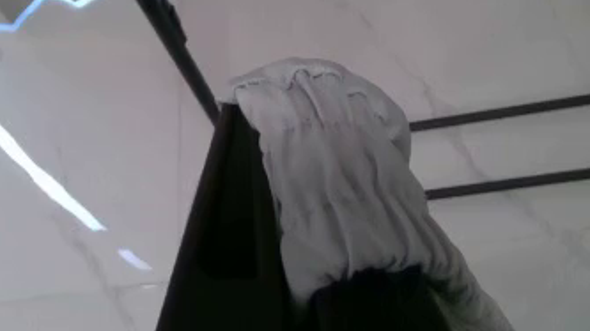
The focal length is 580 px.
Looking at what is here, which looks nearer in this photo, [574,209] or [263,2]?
[574,209]

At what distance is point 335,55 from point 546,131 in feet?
1.395

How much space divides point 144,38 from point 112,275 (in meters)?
0.596

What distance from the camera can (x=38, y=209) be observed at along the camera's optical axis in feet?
4.008

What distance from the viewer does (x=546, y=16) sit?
4.006 feet

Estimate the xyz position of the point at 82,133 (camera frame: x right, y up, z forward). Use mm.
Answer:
(-495, 73, 1291)

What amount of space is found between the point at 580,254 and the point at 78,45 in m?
1.179

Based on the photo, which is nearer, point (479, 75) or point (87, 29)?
point (479, 75)

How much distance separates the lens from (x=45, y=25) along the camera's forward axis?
4.785ft

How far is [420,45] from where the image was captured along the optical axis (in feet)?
4.068

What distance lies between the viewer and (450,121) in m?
1.146

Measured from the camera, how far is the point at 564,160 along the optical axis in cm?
108.1

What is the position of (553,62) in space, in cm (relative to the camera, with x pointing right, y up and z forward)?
(49.7, 20.3, 117.0)

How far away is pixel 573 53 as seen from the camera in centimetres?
117.2

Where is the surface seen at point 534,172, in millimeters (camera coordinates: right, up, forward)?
(418, -9, 1080)

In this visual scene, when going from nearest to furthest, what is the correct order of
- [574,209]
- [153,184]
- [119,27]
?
[574,209] → [153,184] → [119,27]

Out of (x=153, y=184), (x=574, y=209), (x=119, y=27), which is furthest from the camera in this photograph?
(x=119, y=27)

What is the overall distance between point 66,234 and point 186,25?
1.871 ft

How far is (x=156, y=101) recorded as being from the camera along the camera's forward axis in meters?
1.298

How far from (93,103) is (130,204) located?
299 mm

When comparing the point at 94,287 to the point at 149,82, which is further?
the point at 149,82

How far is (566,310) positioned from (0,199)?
112.9 centimetres

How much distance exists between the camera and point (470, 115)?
1146 mm
